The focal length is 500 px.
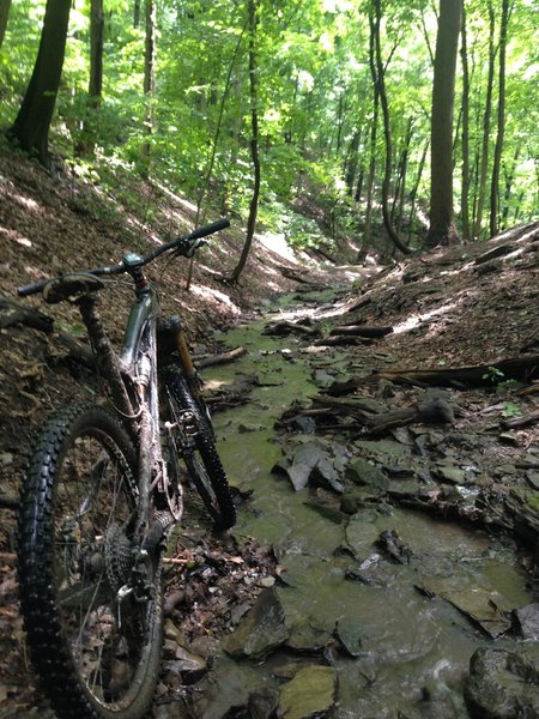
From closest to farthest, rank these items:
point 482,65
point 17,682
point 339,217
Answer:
point 17,682, point 482,65, point 339,217

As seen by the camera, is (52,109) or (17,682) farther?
(52,109)

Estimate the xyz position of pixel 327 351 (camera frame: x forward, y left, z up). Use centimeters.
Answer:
(827, -96, 13)

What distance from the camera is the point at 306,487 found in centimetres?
413

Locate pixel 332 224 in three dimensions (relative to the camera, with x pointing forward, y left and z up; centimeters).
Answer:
(3156, -397, 851)

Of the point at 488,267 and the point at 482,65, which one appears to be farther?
the point at 482,65

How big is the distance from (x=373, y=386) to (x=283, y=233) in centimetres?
1951

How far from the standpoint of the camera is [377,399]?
573 centimetres

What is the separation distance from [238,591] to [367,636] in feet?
2.51

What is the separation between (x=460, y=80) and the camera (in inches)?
915

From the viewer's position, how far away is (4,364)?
3719 mm

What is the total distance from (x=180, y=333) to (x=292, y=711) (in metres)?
2.23

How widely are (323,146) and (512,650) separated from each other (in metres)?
41.3

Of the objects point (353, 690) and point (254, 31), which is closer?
point (353, 690)

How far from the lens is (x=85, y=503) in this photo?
2086 mm

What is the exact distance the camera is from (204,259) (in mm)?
13328

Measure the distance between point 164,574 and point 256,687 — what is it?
790mm

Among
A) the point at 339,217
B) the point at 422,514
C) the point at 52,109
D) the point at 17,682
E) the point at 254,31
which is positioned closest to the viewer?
the point at 17,682

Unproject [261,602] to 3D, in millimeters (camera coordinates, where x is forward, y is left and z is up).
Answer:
(2768, 43, -1344)

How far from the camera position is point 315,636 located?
2.58 meters

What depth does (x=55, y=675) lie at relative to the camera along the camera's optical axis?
1.42 m

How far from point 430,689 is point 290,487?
1.98 metres

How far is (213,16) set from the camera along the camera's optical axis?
33.9ft
